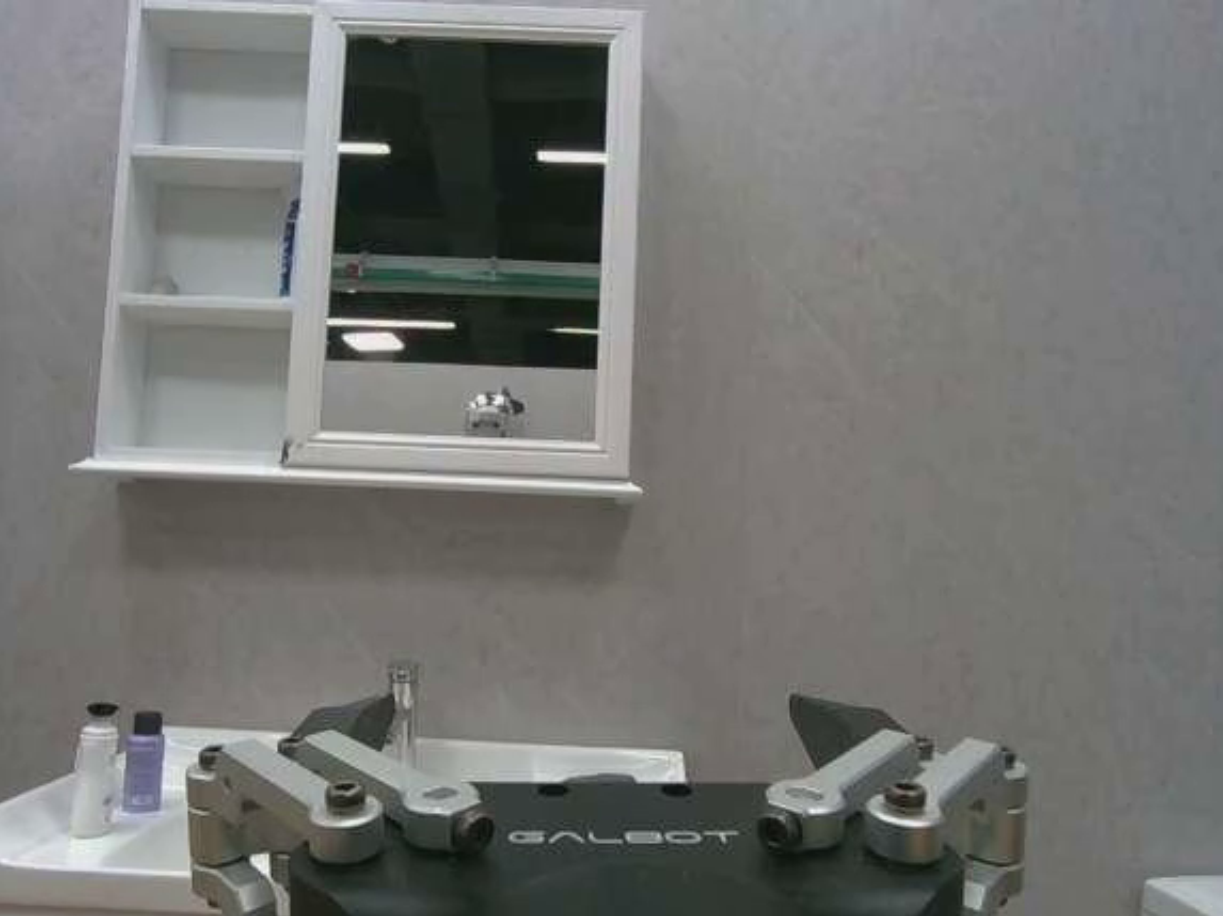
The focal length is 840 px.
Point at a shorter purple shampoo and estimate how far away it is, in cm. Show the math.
Position in the image: (146, 759)
Endpoints: (142, 813), (146, 712)
Span in the image = sqrt((146 - 142)^2 + (813 - 712)^2) = 101 px
Physical span ≈ 12.0 cm
Depth = focal length * physical span / span in the image = 840 * 12.0 / 101 = 99.8 cm
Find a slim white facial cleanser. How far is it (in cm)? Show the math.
Position in the image: (92, 769)
Endpoints: (90, 834), (100, 702)
Span in the image = sqrt((100 - 90)^2 + (834 - 702)^2) = 132 px
Physical span ≈ 15.0 cm
Depth = focal length * physical span / span in the image = 840 * 15.0 / 132 = 95.5 cm
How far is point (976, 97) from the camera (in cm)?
122.2
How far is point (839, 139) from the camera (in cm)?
122.5
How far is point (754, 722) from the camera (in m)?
1.190
